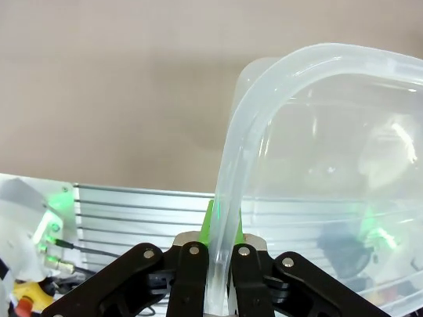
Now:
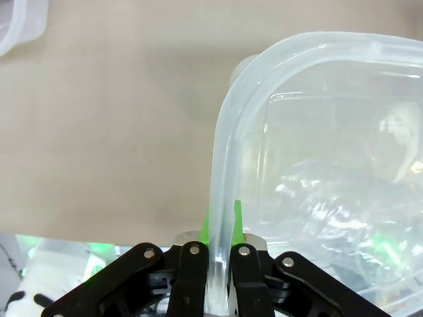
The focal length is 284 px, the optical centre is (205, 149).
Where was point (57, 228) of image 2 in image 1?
[5, 159]
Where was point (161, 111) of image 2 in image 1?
[133, 15]
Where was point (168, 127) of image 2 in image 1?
[140, 33]
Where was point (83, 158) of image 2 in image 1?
[40, 69]
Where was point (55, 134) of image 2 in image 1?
[14, 42]
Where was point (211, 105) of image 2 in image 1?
[190, 11]
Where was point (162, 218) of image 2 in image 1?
[124, 149]
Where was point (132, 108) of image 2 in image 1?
[101, 10]
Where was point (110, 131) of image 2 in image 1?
[73, 37]
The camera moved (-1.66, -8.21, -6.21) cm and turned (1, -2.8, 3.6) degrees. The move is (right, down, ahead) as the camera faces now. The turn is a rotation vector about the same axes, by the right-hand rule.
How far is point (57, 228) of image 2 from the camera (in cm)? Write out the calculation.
Same point in image 1: (5, 159)
Lens distortion: too large to triangulate
Depth ≈ 36.8 cm
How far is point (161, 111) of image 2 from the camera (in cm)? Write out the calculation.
Same point in image 1: (133, 15)
Lens distortion: too large to triangulate
Depth ≈ 32.6 cm
